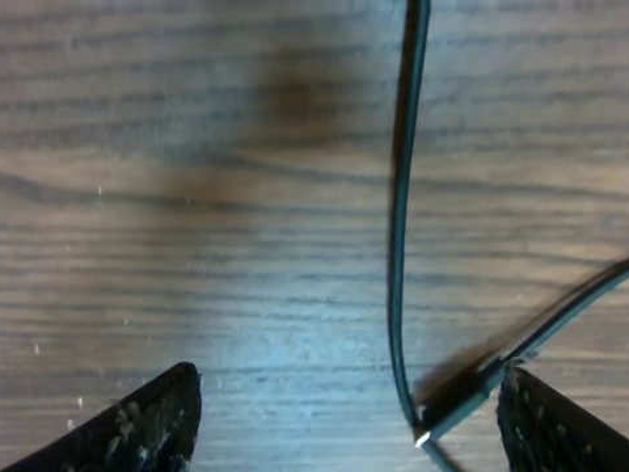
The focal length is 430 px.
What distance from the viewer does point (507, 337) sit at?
140 mm

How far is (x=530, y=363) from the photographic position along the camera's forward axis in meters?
0.144

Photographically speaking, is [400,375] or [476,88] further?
[400,375]

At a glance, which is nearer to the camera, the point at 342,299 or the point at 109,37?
the point at 109,37

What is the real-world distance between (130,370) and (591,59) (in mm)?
169

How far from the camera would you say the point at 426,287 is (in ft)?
0.439

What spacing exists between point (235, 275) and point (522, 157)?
9.3 centimetres

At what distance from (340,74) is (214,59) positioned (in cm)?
3.3

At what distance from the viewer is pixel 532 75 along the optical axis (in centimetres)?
11.1

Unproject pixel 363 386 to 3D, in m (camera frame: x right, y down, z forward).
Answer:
(0.017, 0.052, 0.148)

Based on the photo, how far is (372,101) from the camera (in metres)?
0.115

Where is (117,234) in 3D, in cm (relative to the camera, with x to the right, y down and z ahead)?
(-5.7, -0.1, 12.9)

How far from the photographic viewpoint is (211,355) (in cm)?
14.4

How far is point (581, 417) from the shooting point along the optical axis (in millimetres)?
65

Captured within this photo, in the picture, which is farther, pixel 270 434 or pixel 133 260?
pixel 270 434

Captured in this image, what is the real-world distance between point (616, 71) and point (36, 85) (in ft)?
0.509

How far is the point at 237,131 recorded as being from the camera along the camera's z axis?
0.118 meters

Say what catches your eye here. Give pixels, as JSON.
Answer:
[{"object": "cable", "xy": [395, 236]}]
